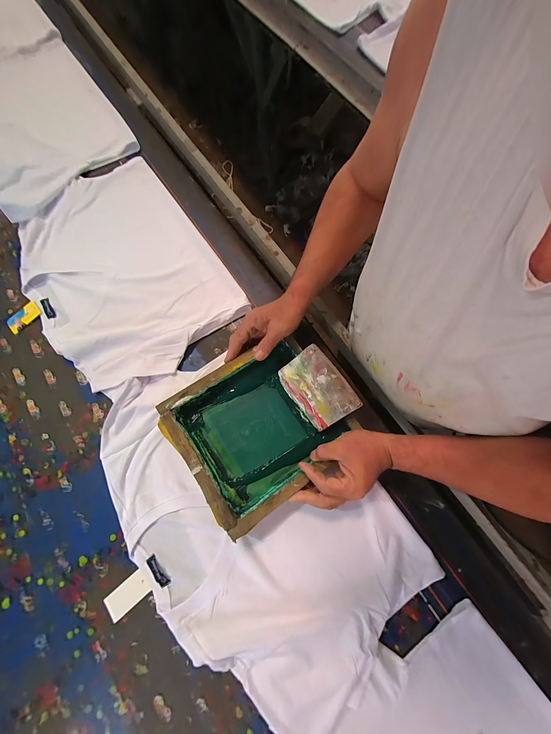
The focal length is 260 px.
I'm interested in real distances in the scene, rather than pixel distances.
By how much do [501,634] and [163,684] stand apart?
523 mm

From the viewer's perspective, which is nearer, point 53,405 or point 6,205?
point 53,405

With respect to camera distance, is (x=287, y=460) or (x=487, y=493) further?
(x=287, y=460)

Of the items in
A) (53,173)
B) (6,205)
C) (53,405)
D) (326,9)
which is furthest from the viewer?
(326,9)

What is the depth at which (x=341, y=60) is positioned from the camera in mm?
734

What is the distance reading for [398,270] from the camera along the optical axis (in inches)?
11.77

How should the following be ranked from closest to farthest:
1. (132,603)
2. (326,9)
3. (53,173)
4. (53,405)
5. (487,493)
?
1. (487,493)
2. (132,603)
3. (53,405)
4. (53,173)
5. (326,9)

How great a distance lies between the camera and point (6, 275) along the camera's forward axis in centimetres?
55.4

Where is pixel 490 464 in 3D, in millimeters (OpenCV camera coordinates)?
(278, 125, 330)

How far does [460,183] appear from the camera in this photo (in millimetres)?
211

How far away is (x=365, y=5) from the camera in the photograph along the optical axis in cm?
75.8

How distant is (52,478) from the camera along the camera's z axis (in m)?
0.460

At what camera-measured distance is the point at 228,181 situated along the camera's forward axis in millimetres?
1723

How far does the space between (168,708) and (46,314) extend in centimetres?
70.7

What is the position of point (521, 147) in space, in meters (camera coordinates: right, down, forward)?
(0.162, -0.145, 0.169)

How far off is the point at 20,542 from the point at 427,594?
0.678m

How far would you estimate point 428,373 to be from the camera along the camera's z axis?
326 millimetres

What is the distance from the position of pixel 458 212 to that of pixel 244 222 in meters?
0.449

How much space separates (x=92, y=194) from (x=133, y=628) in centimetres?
85.6

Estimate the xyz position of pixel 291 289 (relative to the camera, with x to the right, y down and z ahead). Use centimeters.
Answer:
(2.7, -13.2, 43.5)

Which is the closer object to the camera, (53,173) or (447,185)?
(447,185)

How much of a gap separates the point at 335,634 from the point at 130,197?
0.925 m

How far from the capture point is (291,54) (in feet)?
2.679
